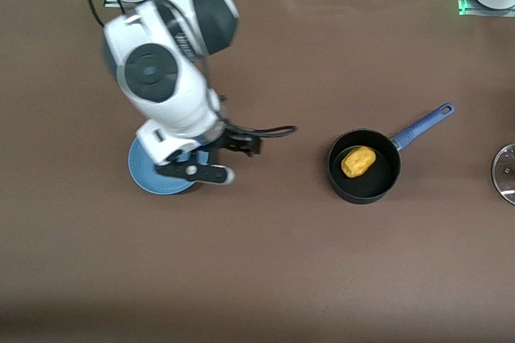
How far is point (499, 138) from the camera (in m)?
1.12
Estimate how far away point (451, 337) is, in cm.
97.2
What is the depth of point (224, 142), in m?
0.71
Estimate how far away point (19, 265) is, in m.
1.02
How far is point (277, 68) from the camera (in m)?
1.19
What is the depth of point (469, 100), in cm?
115.9
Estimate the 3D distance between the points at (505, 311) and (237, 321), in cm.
60.6
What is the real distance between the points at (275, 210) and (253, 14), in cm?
57.4
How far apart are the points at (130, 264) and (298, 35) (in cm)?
73.2
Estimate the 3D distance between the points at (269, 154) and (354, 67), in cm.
33.4
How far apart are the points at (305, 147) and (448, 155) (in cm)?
36.5
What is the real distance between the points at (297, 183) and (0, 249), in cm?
72.0
